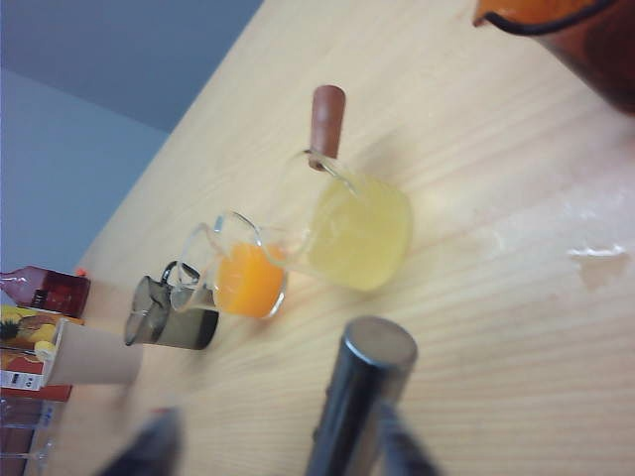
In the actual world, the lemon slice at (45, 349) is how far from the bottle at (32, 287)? approx. 54.6 cm
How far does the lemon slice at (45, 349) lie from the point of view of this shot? approx. 53.3 cm
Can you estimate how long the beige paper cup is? approx. 9.2 cm
